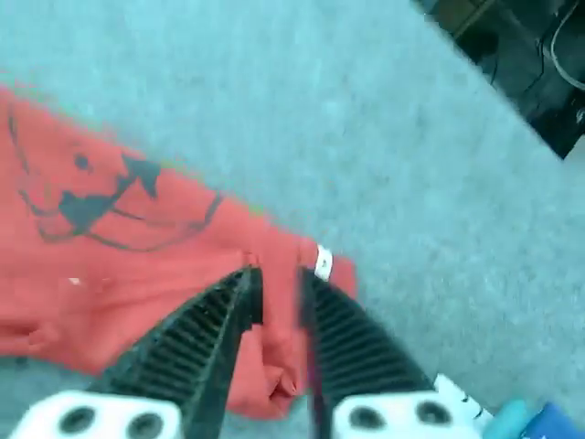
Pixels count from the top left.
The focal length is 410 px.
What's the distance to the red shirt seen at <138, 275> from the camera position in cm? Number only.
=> 25.5
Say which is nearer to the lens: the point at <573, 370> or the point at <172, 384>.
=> point at <172, 384>
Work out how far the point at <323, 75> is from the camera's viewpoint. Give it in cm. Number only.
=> 30.1
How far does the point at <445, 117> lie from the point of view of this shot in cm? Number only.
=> 31.5
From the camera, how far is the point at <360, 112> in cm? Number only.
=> 30.2
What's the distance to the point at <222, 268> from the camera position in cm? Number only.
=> 26.3
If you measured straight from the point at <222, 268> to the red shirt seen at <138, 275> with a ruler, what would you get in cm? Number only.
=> 5.1
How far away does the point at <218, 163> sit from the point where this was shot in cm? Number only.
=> 27.6
